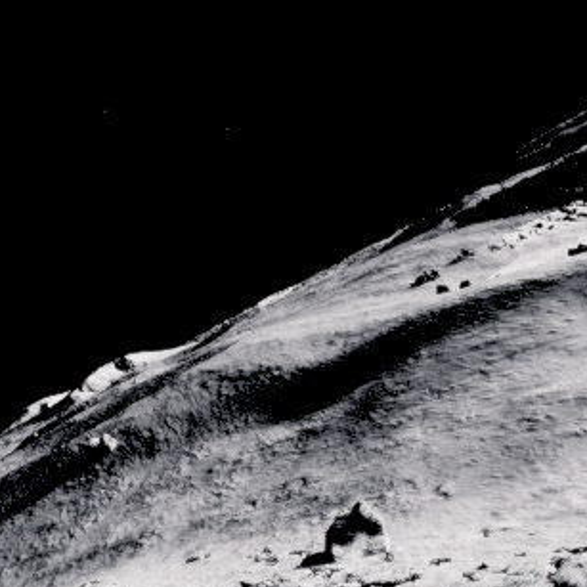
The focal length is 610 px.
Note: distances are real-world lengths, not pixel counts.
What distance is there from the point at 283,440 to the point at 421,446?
33856 millimetres

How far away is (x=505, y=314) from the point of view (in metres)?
73.1

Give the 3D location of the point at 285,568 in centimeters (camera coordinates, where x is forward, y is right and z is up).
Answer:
(3156, -28, -1388)

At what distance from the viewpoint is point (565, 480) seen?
1168 inches

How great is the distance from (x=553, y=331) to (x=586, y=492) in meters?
35.4

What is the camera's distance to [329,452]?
60.8 meters

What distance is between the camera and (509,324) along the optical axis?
226 feet

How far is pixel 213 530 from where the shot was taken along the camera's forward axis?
55.9 m

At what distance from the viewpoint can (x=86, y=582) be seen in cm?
5325

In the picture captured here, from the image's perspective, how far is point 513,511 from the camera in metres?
29.0

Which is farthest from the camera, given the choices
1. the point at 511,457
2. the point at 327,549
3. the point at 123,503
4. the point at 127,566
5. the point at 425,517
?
the point at 123,503

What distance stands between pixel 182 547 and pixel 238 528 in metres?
5.81

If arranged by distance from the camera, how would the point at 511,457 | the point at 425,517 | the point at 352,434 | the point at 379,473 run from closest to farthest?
the point at 425,517 < the point at 511,457 < the point at 379,473 < the point at 352,434

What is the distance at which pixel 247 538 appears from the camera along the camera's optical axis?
46082 mm

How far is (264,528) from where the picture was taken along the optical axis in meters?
46.8

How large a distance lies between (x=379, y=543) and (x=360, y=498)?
12.0m

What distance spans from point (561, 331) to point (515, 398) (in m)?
17.0

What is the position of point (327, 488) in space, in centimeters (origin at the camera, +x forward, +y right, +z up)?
(4921, 288, -1549)

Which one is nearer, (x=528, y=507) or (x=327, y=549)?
(x=528, y=507)

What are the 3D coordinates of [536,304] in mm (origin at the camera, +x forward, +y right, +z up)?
(71440, 28929, -1449)

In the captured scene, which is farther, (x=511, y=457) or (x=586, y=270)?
(x=586, y=270)

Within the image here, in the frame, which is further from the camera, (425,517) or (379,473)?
(379,473)

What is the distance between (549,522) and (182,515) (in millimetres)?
48155
